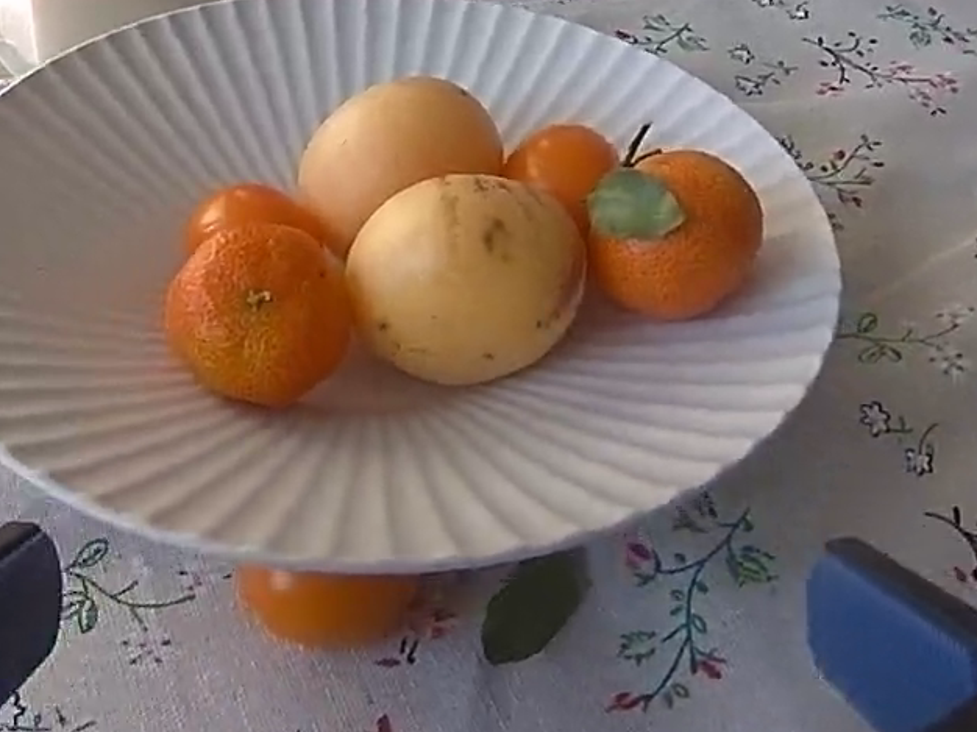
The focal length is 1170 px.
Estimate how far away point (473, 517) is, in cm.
20.3
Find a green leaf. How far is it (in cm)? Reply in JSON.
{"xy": [629, 202], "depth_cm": 24.1}
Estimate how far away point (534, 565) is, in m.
0.239
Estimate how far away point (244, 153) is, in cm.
31.2
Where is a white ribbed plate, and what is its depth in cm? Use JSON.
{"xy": [41, 244], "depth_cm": 26.3}
